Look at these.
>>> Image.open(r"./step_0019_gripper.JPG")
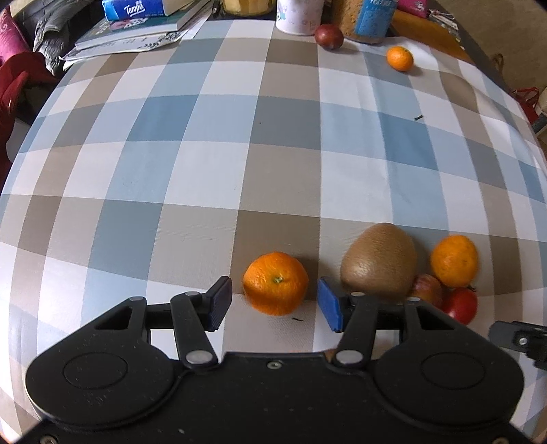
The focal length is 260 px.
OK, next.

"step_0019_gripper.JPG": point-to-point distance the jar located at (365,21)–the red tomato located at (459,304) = 14.1 inches.
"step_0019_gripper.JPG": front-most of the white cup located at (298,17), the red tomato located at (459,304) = The red tomato.
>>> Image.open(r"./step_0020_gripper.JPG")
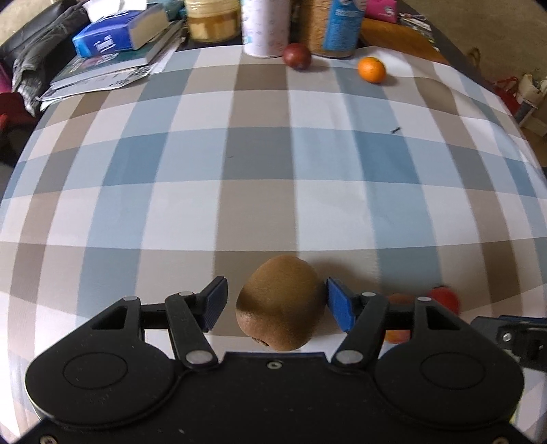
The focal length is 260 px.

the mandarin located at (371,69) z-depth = 10.7 inches.
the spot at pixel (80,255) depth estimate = 7.3 inches.
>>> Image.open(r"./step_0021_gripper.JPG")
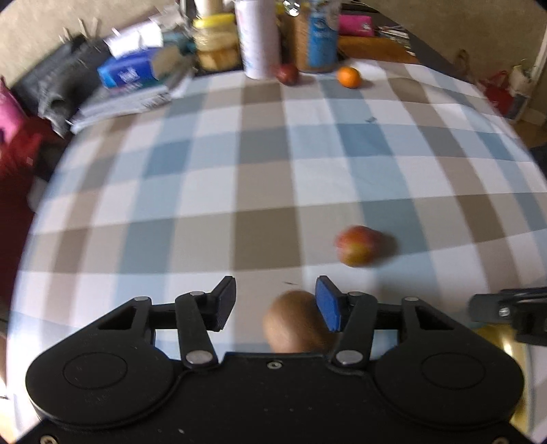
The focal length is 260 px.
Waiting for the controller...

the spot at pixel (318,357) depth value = 2.4 inches.
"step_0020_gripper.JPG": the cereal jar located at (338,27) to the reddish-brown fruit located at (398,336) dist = 14.1 inches.
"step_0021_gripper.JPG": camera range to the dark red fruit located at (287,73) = 14.2 inches.
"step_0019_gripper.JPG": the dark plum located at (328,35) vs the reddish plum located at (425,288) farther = The dark plum.
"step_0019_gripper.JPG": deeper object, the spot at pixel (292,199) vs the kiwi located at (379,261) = The spot at pixel (292,199).
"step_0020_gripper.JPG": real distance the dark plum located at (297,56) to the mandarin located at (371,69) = 3.9 inches.
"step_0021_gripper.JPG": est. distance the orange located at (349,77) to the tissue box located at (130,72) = 16.9 inches.
